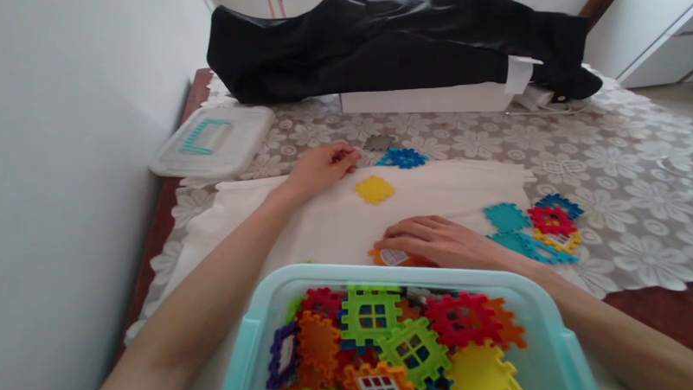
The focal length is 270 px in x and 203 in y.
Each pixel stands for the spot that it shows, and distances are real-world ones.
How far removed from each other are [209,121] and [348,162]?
0.34m

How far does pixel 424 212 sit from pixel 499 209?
113 mm

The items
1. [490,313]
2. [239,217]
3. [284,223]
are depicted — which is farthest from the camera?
[239,217]

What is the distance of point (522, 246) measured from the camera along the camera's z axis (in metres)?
0.38

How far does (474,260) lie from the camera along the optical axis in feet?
1.03

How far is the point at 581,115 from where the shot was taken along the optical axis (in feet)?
1.73

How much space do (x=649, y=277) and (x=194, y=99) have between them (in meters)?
0.92

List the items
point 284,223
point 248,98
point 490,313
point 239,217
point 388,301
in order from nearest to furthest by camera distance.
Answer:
point 490,313 → point 388,301 → point 284,223 → point 239,217 → point 248,98

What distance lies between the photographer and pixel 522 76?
414mm

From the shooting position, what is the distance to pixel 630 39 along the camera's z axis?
1.50m

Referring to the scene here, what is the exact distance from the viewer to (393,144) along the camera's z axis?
0.49m

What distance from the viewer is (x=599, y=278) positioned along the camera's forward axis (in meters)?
0.35

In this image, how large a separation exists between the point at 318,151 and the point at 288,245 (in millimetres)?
180

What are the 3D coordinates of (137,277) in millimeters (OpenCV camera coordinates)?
(-282, 145, 405)

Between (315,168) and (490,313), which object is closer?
(490,313)

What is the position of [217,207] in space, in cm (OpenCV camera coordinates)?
(-19.5, 2.3, 42.9)

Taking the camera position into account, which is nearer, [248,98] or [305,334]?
[305,334]

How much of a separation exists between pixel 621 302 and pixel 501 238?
0.15m

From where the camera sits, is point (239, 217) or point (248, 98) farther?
point (248, 98)

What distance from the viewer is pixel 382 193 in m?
0.43

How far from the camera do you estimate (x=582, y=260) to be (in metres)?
0.37

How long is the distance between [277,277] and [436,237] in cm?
18.4

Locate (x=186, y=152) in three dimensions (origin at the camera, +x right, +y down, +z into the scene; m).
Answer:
(-0.303, -0.110, 0.519)
